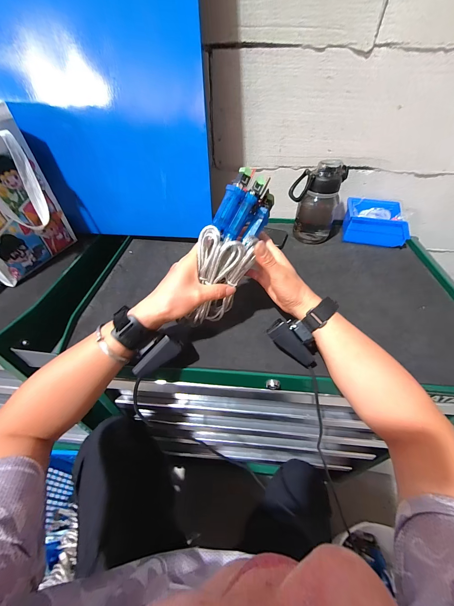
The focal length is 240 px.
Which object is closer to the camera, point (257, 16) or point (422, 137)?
point (257, 16)

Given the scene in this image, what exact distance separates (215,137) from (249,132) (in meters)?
0.08

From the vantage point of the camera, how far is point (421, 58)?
441 mm

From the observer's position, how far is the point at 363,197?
600mm

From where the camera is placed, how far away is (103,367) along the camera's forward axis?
0.981 ft

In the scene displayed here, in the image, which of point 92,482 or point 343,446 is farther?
point 343,446

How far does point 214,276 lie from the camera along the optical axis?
333 mm

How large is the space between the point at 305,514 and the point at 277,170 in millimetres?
794

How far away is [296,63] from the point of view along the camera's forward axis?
461 millimetres

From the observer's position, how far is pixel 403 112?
493 mm

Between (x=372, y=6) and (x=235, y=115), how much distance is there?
0.27 metres

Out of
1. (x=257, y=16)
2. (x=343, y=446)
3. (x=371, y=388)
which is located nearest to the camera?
(x=371, y=388)

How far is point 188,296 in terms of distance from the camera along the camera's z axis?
0.997ft

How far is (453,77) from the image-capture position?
1.487ft

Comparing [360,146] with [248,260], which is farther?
[360,146]

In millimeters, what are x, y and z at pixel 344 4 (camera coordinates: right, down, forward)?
(198, -501, 404)

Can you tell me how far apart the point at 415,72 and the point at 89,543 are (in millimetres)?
1021

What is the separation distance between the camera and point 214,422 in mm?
561

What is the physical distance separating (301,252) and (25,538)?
0.60 meters

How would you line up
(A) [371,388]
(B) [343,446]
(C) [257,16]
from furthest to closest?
1. (B) [343,446]
2. (C) [257,16]
3. (A) [371,388]

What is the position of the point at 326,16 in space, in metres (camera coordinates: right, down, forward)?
(0.173, -0.496, 0.417)

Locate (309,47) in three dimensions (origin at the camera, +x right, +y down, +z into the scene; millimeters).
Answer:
(152, -472, 444)

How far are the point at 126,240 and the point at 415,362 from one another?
641mm
